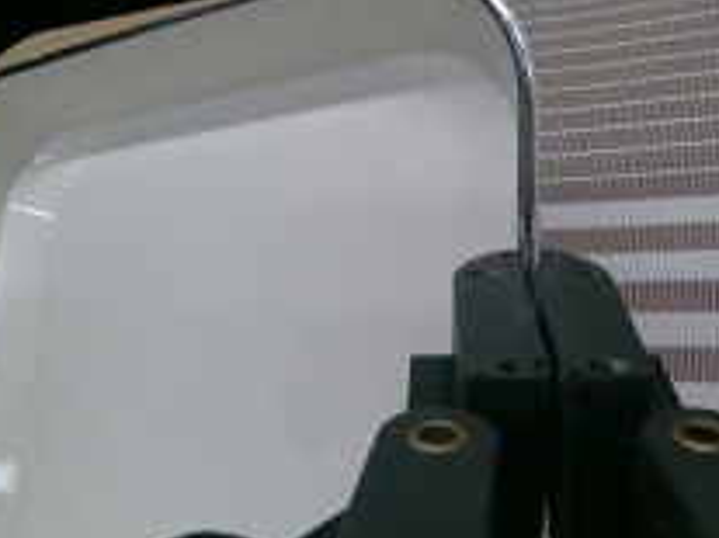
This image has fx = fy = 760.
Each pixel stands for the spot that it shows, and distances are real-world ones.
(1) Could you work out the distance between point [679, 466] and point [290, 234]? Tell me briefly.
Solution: ~121 mm
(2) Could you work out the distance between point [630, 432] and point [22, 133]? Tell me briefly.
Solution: ~179 mm
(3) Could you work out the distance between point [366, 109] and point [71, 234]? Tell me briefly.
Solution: ~84 mm
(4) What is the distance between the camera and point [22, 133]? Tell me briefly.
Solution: Roughly 204 mm from the viewpoint.
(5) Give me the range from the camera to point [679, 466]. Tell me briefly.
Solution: 62 mm from the camera.
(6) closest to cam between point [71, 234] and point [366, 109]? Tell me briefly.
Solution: Point [366, 109] sits closer.
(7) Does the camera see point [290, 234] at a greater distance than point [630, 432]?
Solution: Yes.
